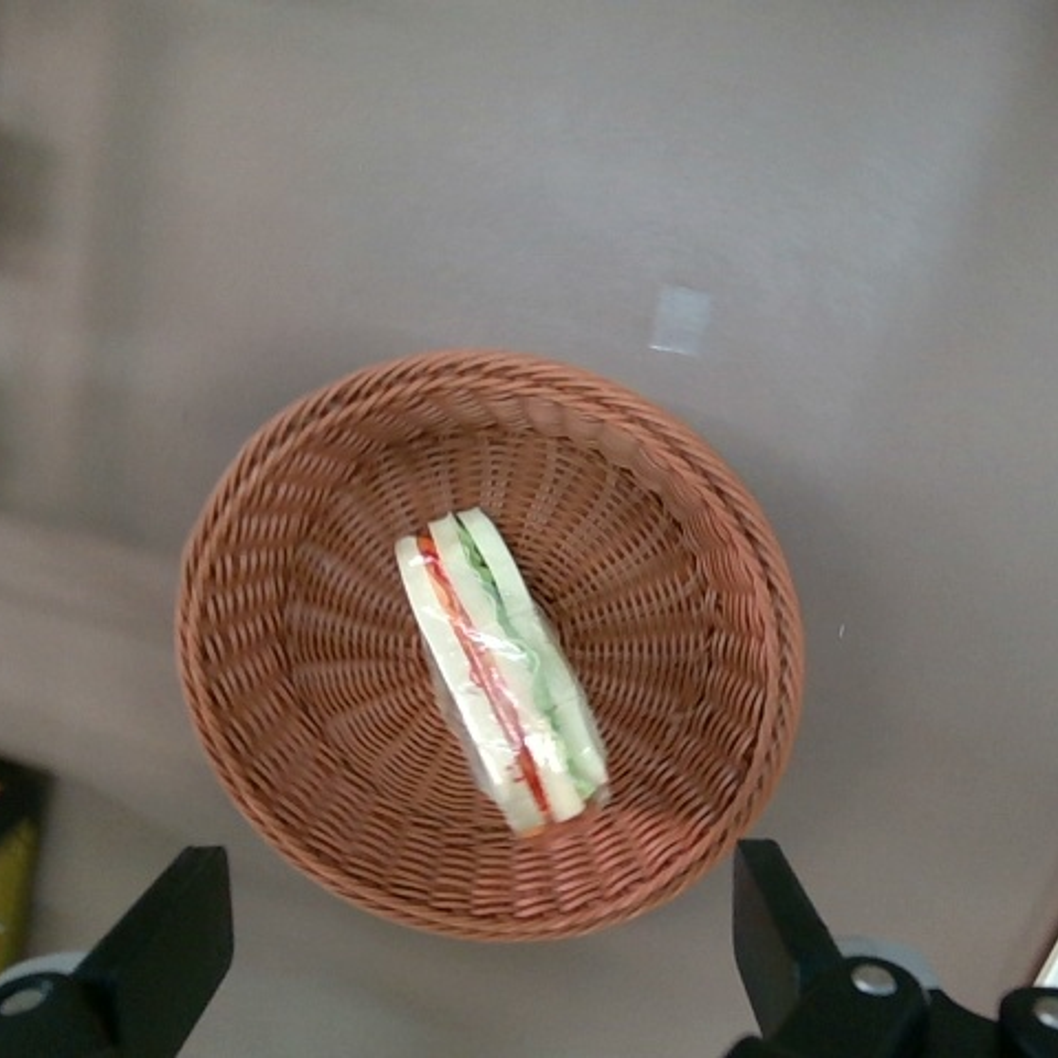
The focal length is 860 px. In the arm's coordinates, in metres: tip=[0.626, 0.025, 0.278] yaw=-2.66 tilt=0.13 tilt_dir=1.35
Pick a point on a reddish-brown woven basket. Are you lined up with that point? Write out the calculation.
Reddish-brown woven basket: pixel (649, 556)
Spot straight below the gripper: (558, 505)
Gap right in the image ≈ 0.044 m
Gap up in the image ≈ -0.025 m
Image right, in the arm's axes = (cos(yaw), sin(yaw)) = (cos(-2.66), sin(-2.66)) = (-0.886, -0.463)
Image up, in the arm's axes = (-sin(yaw), cos(yaw)) = (0.463, -0.886)
Move = gap right * image right + gap up * image up = 0.044 * (-0.886, -0.463) + (-0.025) * (0.463, -0.886) = (-0.051, 0.002) m
New position = tip + move = (0.626, 0.025) + (-0.051, 0.002) = (0.575, 0.027) m
Length of the move = sqrt((-0.051)^2 + 0.002^2) = 0.051 m
Lined up (within 0.02 m)? 0.051 >= 0.02, so no
